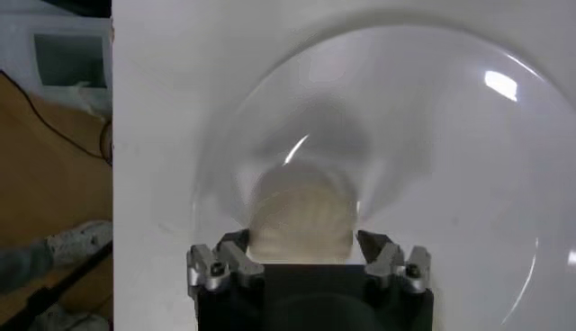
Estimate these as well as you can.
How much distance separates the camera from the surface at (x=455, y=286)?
about 24.6 centimetres
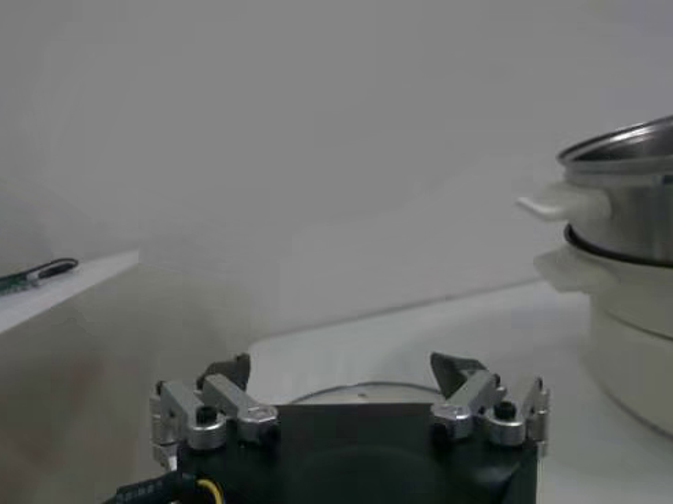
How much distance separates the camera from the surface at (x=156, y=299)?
about 78.4 centimetres
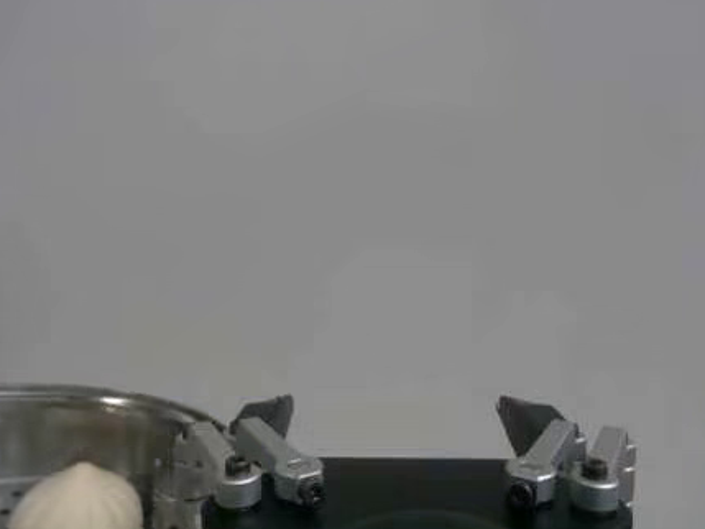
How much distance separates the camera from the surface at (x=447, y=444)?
about 51.3 centimetres
